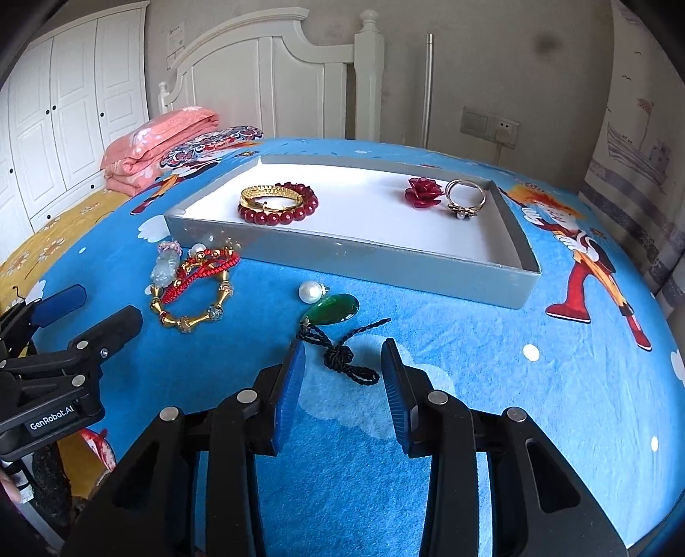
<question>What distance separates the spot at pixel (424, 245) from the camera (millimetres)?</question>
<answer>203 millimetres</answer>
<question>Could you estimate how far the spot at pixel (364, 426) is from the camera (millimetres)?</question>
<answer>105 millimetres</answer>
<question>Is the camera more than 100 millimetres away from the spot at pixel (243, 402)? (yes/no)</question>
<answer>No</answer>
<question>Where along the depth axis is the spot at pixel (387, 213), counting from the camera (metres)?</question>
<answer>0.240 metres</answer>
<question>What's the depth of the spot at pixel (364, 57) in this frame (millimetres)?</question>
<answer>588 millimetres</answer>
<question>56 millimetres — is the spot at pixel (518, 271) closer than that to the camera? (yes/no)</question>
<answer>No</answer>
